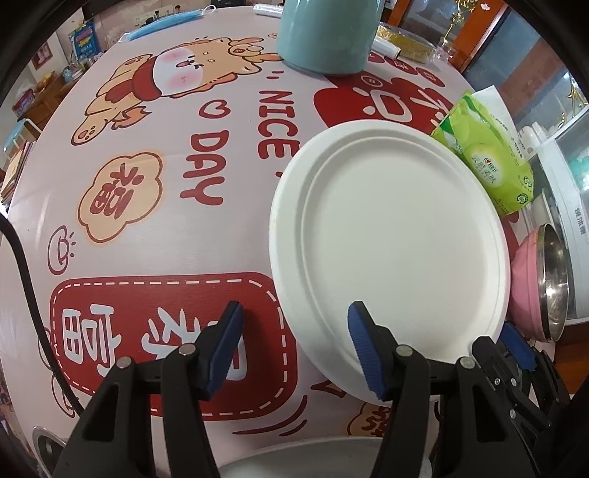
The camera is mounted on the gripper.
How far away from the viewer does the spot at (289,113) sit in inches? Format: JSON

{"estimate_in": 6.9}

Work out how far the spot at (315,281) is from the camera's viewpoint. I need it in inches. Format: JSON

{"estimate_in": 5.2}

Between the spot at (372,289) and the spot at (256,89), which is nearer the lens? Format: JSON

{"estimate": "spot at (372,289)"}

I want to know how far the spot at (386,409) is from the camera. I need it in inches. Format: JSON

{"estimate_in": 4.7}

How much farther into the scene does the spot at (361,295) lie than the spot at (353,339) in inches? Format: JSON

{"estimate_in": 1.3}

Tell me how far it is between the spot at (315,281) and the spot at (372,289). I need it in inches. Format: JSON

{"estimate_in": 1.5}

